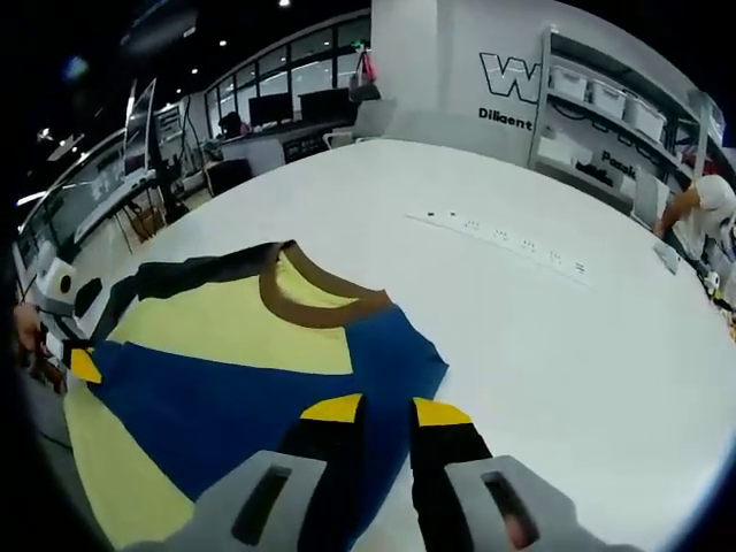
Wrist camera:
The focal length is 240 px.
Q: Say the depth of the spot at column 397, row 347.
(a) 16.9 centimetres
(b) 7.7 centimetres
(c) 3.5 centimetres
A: (a)
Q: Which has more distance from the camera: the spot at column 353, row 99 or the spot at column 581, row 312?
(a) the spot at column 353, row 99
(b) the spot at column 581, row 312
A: (a)
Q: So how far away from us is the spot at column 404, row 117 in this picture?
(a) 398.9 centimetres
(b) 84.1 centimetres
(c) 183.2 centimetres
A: (b)
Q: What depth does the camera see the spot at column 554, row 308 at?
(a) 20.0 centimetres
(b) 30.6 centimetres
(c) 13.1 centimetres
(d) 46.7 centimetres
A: (a)
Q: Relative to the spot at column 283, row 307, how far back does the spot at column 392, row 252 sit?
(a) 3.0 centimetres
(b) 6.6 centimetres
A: (b)
